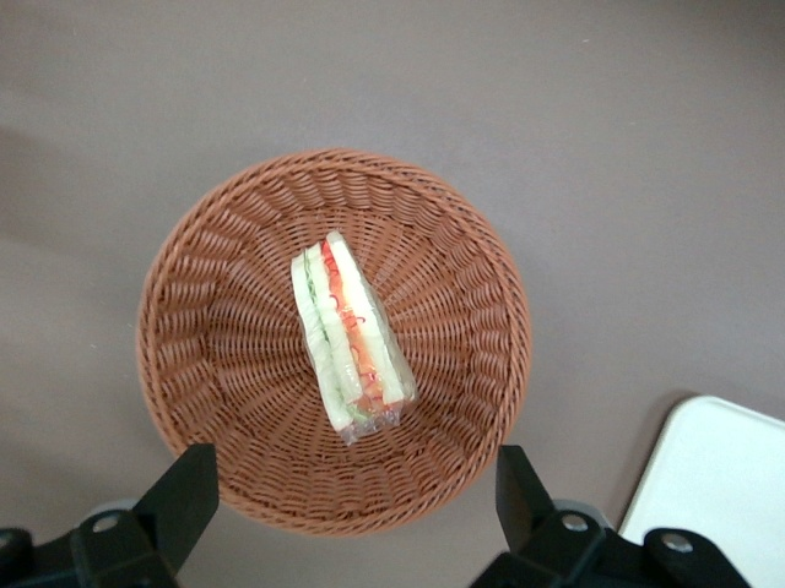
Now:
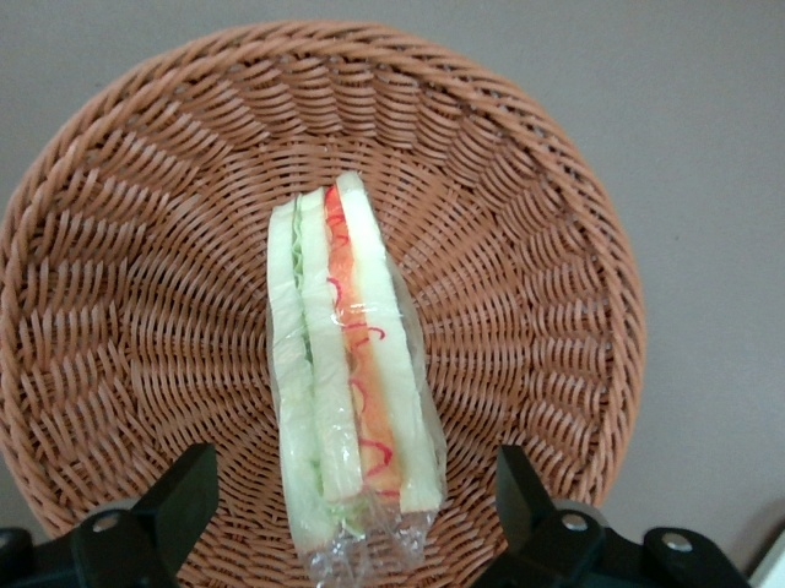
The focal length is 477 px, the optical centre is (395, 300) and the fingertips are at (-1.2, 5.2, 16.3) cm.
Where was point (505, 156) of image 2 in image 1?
[423, 205]
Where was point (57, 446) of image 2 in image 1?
[187, 424]
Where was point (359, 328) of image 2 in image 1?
[351, 318]
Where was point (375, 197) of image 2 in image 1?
[352, 241]
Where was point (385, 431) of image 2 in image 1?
[370, 366]
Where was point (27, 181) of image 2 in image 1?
[153, 268]
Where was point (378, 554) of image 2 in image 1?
[376, 427]
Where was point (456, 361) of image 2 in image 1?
[420, 335]
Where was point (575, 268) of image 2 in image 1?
[479, 264]
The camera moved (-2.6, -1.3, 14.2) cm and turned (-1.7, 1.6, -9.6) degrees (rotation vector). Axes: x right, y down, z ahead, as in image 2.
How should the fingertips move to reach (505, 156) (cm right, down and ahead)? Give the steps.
In image 1: (423, 205)
Lens distortion: small
Without the rotation = (423, 205) rotated by (1.7, -1.6, 9.6) degrees = (427, 195)
Disparity in x = 427 - 505 = -78 px
Pixels from centre = 427 - 395 = 32 px
Depth = (focal length · move right - pixels from centre · move ahead) / disparity = (477 · (-2.6) - 32 · 14.2) / (-78) = (-1240.2 - 454.4) / (-78) = -1694.6 / (-78) = 21.7 cm
Right of the camera = (x - centre x) · depth / focal length = (505 - 395) · 21.7 / 477 = 5.0 cm
Down from the camera = (y - centre y) · depth / focal length = (156 - 300) · 21.7 / 477 = -6.6 cm
Offset = (right, down, depth) - fingertips = (5.0, -6.6, 21.7) - (-1.2, 5.2, 16.3) = (6.2, -11.8, 5.4) cm
Would closing now pinch that exact spot? no
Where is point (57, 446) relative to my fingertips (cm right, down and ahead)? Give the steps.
In image 1: (187, 424)
Lens distortion: small
Without the rotation = (187, 424) rotated by (1.7, -1.6, 9.6) degrees = (156, 373)
Disparity in x = 156 - 57 = 99 px
Pixels from centre = 156 - 395 = -239 px
Depth = (focal length · move right - pixels from centre · move ahead) / disparity = (477 · (-2.6) - (-239) · 14.2) / 99 = (-1240.2 - (-3393.8)) / 99 = 2153.6 / 99 = 21.8 cm
Right of the camera ≈ -15.7 cm
Down from the camera ≈ 6.7 cm
Offset = (right, down, depth) - fingertips = (-15.7, 6.7, 21.8) - (-1.2, 5.2, 16.3) = (-14.5, 1.5, 5.5) cm
Would closing now pinch that exact spot? no
